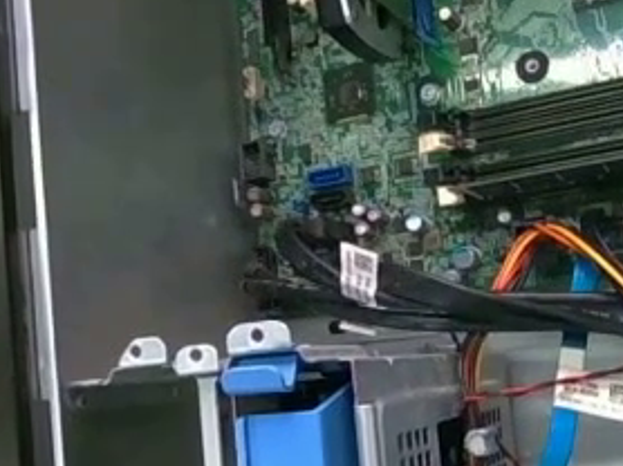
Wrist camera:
### Can you tell if the spot at pixel (408, 319) is more than 21 centimetres away from the camera?
(a) No (b) Yes
(b)

### Can you tell if the spot at pixel (75, 200) is more than 20 centimetres away from the camera?
(a) No (b) Yes
(b)

### Can you tell if the spot at pixel (417, 435) is more than 20 centimetres away from the camera?
(a) Yes (b) No
(a)

### Can you tell if the spot at pixel (41, 227) is more than 11 centimetres away from the camera?
(a) No (b) Yes
(b)

